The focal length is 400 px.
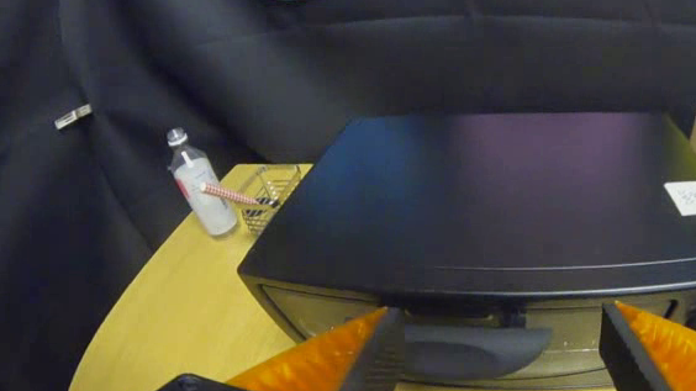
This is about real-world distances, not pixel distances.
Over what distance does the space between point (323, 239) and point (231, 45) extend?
0.60 meters

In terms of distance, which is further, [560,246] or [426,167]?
[426,167]

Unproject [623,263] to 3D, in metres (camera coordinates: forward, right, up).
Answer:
(0.166, 0.133, -0.044)

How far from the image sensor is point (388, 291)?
205 millimetres

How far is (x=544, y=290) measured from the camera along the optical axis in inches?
6.79

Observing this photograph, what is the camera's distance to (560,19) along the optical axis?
1.680ft

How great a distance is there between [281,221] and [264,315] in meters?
0.23

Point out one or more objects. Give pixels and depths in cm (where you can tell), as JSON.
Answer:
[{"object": "small clear bottle", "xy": [193, 180]}, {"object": "dark door handle", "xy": [470, 349]}, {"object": "black toaster oven", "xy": [502, 197], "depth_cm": 23.6}, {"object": "wire basket", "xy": [268, 190]}]

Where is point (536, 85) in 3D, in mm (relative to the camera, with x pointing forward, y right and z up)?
(594, 305, 211)

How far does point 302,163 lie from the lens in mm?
821

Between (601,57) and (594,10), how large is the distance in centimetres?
9.5

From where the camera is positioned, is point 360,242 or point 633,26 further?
point 633,26

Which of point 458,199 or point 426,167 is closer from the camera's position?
point 458,199

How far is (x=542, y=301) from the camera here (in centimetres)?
17.2

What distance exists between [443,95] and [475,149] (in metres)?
0.40

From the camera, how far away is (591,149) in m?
0.25

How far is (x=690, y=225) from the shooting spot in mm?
166

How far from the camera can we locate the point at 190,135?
2.740 feet
